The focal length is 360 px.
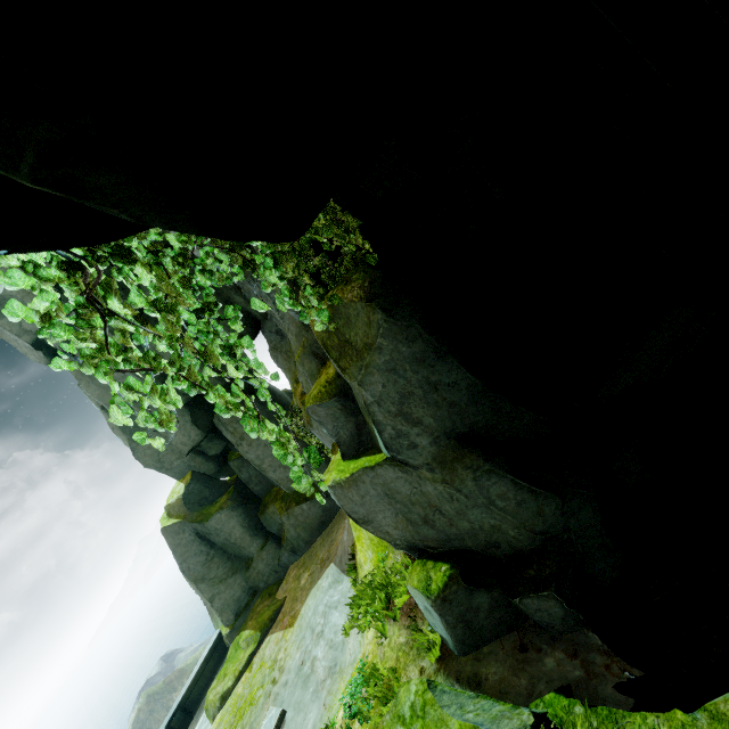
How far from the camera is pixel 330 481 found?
5.74 m

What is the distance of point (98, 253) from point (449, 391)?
3962mm

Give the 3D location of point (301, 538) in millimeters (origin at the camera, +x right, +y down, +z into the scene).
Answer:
(-2633, 7234, 15180)

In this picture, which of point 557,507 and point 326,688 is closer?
point 557,507

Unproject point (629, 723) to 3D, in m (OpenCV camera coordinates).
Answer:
(2.44, 3.31, 3.36)

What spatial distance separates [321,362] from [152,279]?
12.3 ft

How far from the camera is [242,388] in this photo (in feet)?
10.8

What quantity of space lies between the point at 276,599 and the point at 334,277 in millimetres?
14042

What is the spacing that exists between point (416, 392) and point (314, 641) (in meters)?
9.19

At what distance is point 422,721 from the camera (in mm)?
4219

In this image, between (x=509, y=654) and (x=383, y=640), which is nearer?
(x=509, y=654)

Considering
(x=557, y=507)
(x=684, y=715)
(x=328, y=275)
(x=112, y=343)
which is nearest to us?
(x=112, y=343)

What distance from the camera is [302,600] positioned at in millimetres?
12258

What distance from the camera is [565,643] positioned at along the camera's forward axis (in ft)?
14.5

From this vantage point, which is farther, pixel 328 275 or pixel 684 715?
pixel 328 275

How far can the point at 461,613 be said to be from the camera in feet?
15.4

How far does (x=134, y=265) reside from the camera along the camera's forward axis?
3.61m

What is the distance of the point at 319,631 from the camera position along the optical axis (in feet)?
33.0

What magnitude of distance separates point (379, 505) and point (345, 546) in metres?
7.04

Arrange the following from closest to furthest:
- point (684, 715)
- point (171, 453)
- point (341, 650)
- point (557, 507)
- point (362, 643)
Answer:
point (684, 715)
point (557, 507)
point (362, 643)
point (341, 650)
point (171, 453)

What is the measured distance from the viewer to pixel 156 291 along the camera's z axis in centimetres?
334

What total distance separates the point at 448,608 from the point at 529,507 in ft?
5.47

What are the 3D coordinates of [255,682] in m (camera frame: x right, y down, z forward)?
(-3.32, 9.70, 11.11)
